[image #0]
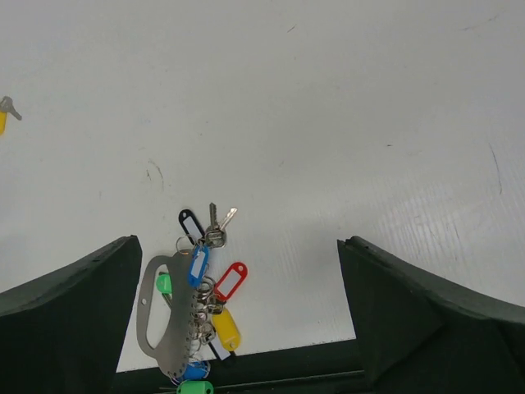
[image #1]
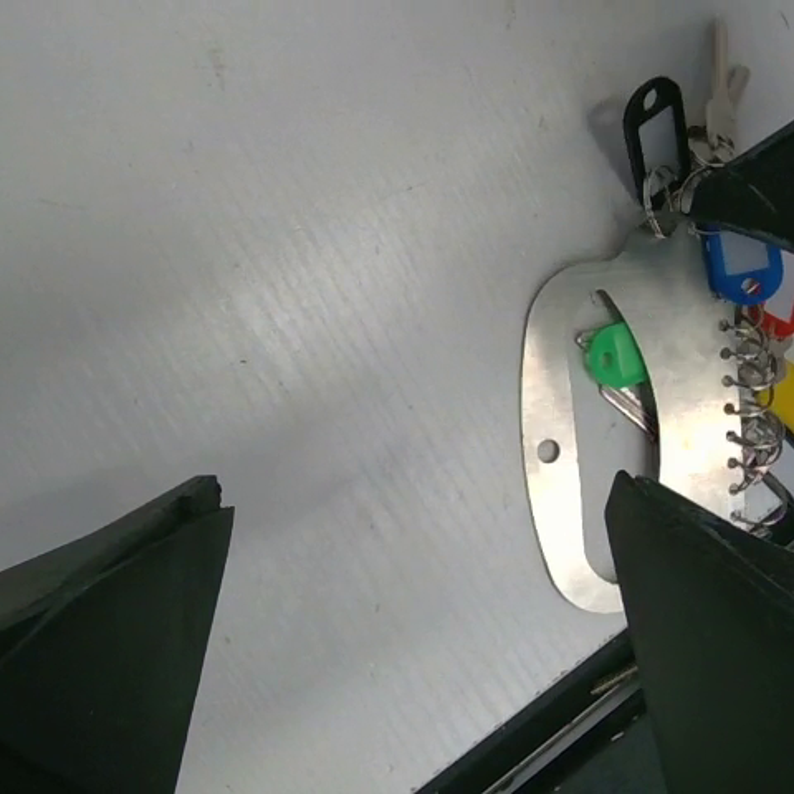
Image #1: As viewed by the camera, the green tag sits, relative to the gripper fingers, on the right.
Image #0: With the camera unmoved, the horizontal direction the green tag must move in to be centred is right.
